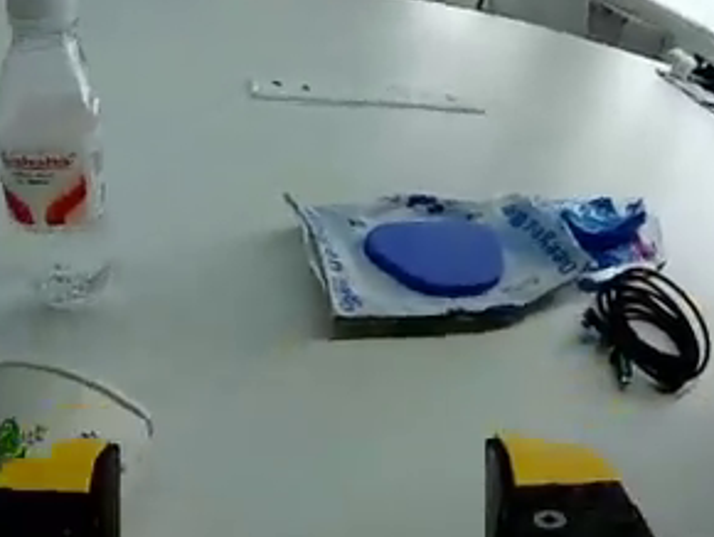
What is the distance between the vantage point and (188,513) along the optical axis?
20.3cm

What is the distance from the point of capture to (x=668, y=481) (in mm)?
268

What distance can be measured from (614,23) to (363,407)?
2517 mm

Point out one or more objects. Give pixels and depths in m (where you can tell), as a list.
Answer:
- clear plastic water bottle (48, 141)
- long flat pale strip (368, 94): 0.575 m
- white paper cup (57, 412): 0.158 m
- white table (240, 188): 0.388 m
- clear plastic packet (441, 254)

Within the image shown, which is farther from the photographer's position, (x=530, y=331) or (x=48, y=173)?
(x=530, y=331)

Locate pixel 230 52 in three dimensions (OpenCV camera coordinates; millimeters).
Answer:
(-155, -267, 592)

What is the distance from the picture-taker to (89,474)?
0.090 m

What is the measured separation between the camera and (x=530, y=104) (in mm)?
699

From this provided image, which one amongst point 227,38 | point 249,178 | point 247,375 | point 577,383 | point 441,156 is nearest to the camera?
point 247,375

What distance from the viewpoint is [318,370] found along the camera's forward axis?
0.281 meters

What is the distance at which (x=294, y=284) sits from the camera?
325 millimetres

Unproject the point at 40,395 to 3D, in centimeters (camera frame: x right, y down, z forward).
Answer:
(-11.2, 4.9, 15.8)

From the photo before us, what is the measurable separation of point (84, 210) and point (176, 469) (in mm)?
129

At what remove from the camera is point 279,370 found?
275mm

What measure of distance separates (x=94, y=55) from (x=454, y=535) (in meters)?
0.594

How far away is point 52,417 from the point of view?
0.511ft

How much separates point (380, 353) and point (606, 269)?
0.766 feet

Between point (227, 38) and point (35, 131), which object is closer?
point (35, 131)
